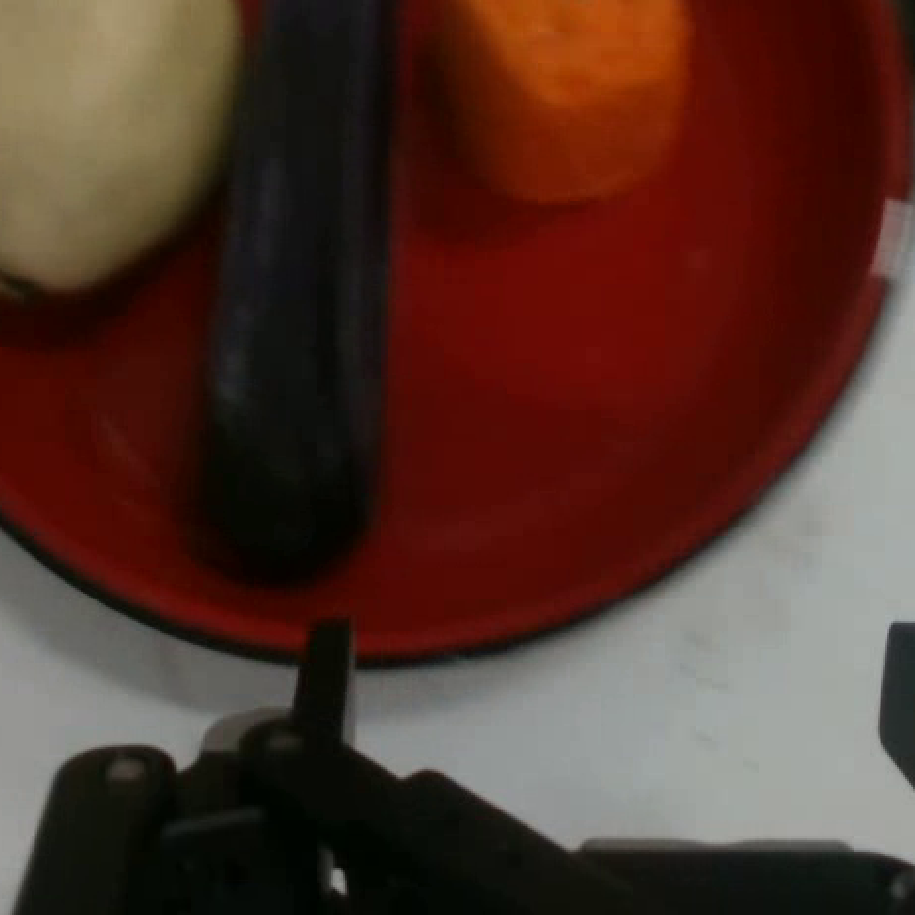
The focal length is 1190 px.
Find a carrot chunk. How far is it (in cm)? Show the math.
Location: (568, 68)
Endpoints: (444, 86), (687, 86)
Apparent size = 687 - 444 = 243 px
Physical size ≈ 5.6 cm
Depth = focal length · physical size / apparent size = 1190 · 5.6 / 243 = 27.4 cm
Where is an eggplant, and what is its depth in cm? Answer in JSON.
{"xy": [294, 304], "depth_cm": 26.0}
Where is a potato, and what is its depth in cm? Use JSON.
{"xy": [66, 127], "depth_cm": 26.0}
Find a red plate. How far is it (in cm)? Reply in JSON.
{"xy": [632, 422], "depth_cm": 28.6}
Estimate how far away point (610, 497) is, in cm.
28.1
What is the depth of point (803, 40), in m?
0.279
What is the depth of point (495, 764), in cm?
27.9
